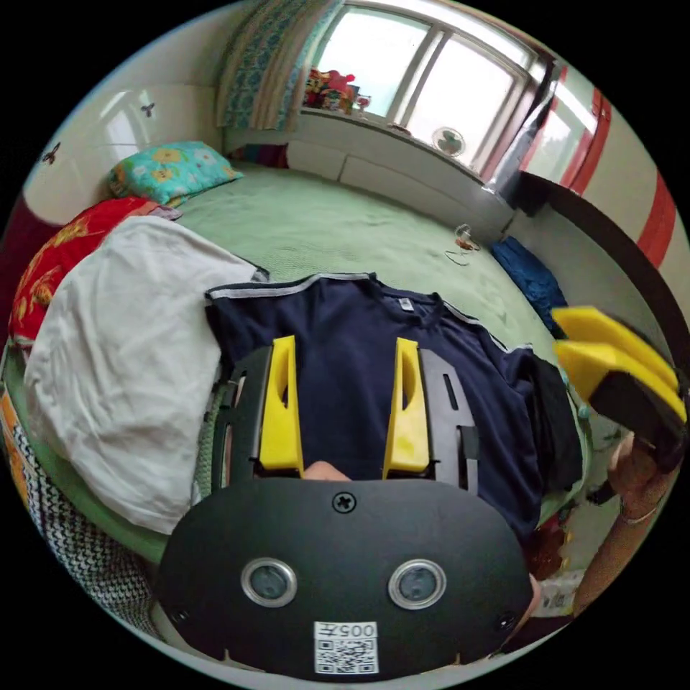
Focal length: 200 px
When pixel x=313, y=280 and pixel x=177, y=445 are compared by camera distance, the farther is pixel x=313, y=280.
From the viewpoint of this photo, pixel x=310, y=284 is 35.9 cm away.
Pixel x=484, y=414 lies at roughly 33.1 cm from the camera.
In this image, the depth of pixel x=288, y=315 is roughly 31.3 cm.
